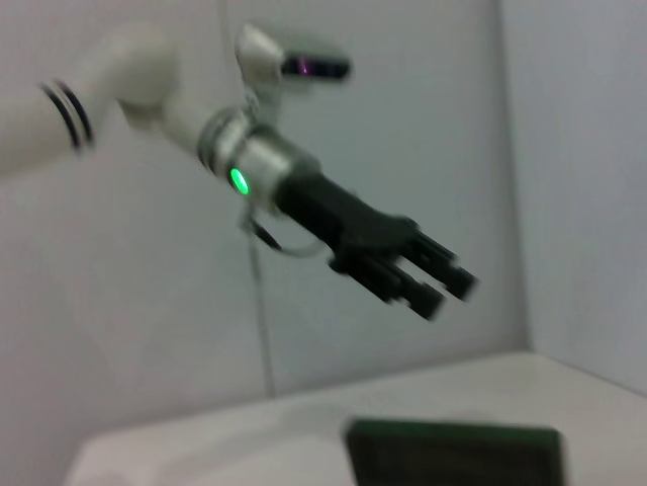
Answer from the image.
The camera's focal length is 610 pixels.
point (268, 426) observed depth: 70.2 centimetres
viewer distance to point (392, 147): 80.4 centimetres
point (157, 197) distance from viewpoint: 76.1 centimetres
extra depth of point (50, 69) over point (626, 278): 9.4 centimetres
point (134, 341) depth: 77.0 centimetres
